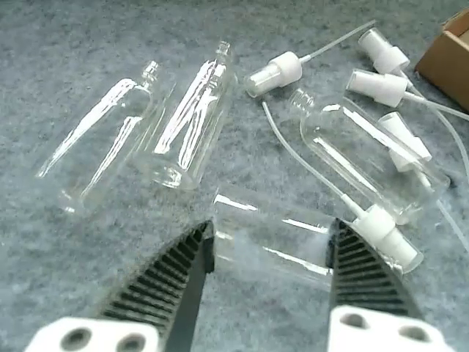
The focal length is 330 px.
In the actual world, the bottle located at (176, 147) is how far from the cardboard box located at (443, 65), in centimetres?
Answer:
22.6
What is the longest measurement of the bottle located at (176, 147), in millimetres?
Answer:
92
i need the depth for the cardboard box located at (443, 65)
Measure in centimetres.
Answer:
26.7
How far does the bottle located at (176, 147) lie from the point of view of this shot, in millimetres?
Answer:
202
